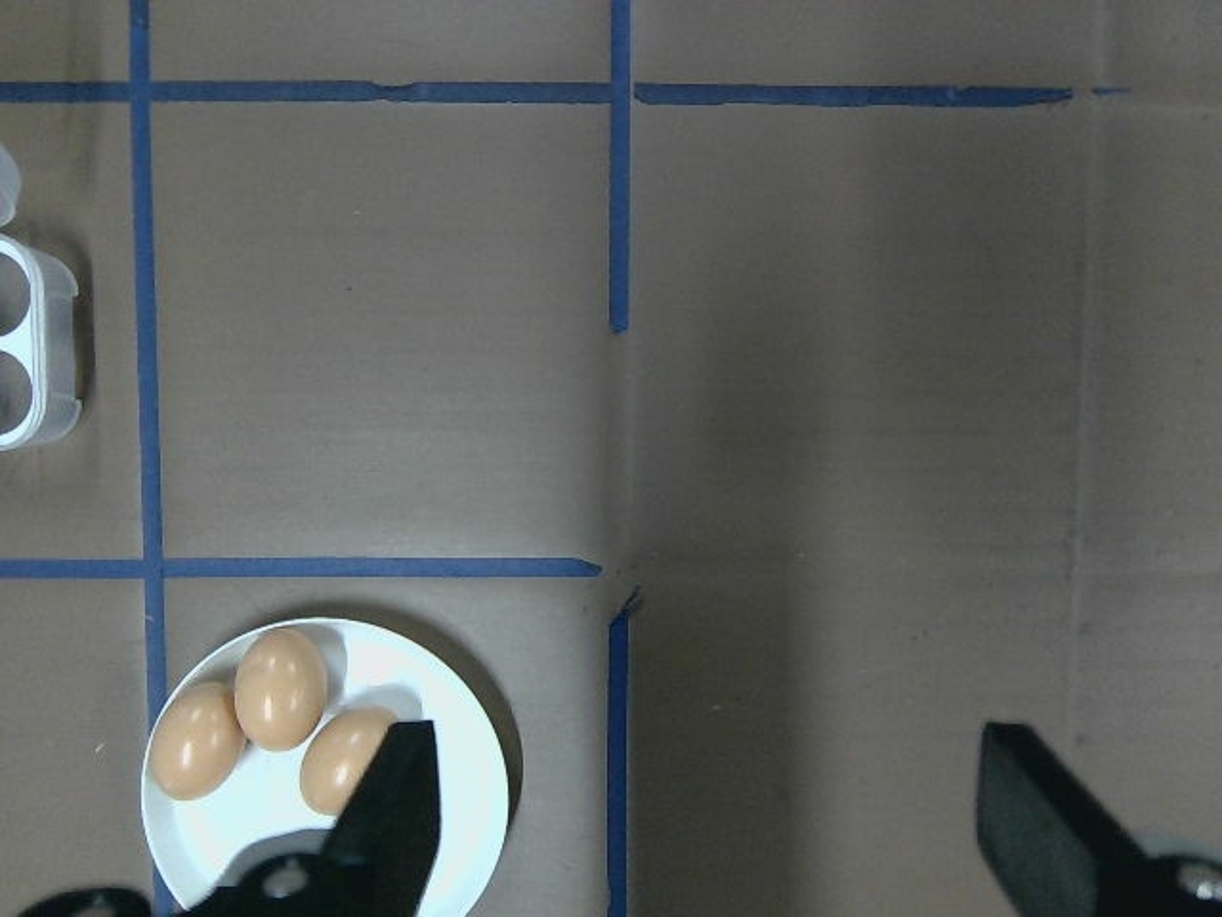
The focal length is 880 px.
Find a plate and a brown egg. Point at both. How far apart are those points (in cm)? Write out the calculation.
Plate: pixel (375, 667), depth ≈ 45.5 cm
Brown egg: pixel (197, 744), depth ≈ 42.5 cm
Difference in the image plane ≈ 8.3 cm
Depth difference = 45.5 - 42.5 = 3.0 cm
Straight-line distance = √(difference in the image plane² + depth difference²) = √(8.3² + 3.0²) = 8.8 cm
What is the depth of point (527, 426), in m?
0.453
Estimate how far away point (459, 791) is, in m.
0.457
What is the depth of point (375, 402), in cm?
45.2
